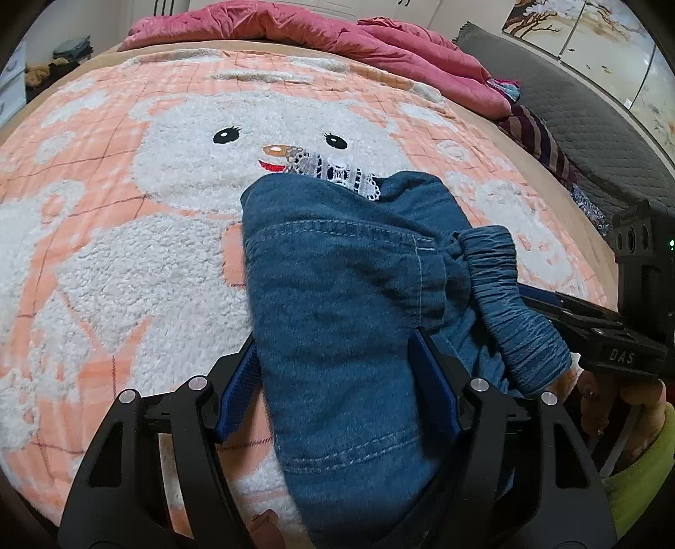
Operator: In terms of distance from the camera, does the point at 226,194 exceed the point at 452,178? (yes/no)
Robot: no
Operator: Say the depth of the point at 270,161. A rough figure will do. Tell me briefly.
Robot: Looks like 20 centimetres.
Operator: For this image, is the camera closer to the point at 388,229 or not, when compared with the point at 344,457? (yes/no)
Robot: no
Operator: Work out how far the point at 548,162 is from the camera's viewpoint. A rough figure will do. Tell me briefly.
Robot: I'd estimate 76 centimetres.
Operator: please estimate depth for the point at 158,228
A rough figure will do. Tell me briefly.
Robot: Looks like 13 centimetres.
